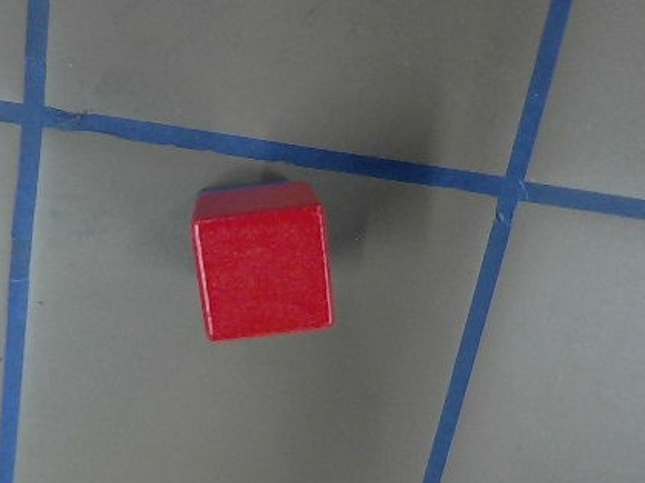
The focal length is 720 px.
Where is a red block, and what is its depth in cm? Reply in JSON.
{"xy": [259, 234], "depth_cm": 26.3}
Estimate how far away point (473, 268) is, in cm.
36.7
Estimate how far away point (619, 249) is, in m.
0.36
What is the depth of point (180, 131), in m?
0.34
